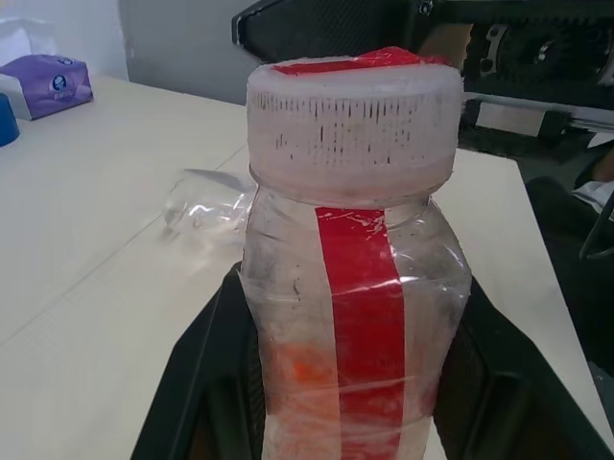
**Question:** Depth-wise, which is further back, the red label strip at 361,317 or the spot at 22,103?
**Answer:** Probably the spot at 22,103.

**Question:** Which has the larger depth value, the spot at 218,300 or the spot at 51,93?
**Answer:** The spot at 51,93 is farther.

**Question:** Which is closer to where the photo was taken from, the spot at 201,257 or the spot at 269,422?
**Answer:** The nearer one is the spot at 269,422.

